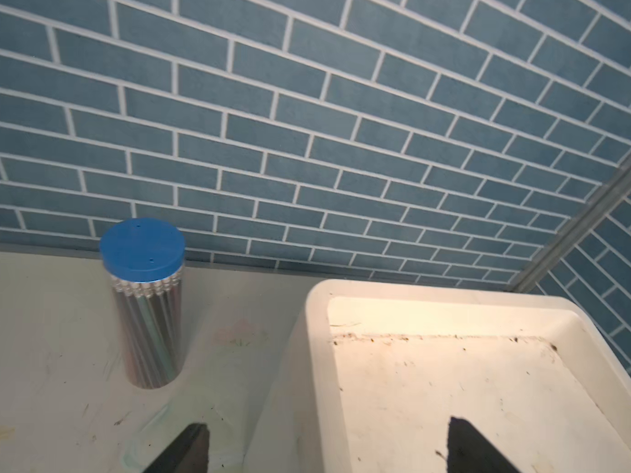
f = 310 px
Compute the distance between the fingertips and the blue lid. Roughly is fine. Tell me briefly.
roughly 252 mm

